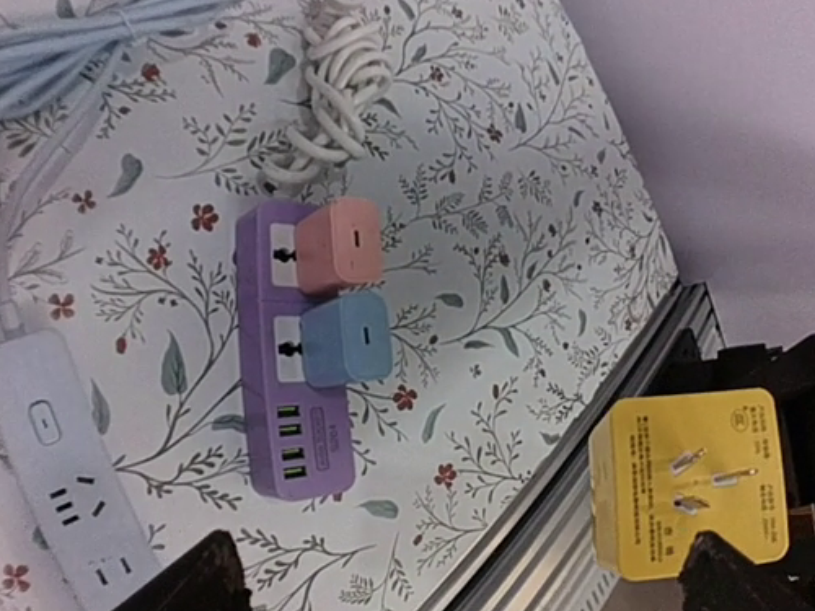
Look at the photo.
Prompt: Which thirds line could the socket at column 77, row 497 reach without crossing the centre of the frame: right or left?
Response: Left.

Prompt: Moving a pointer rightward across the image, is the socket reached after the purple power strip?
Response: No.

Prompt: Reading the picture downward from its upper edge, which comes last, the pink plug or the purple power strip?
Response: The purple power strip.

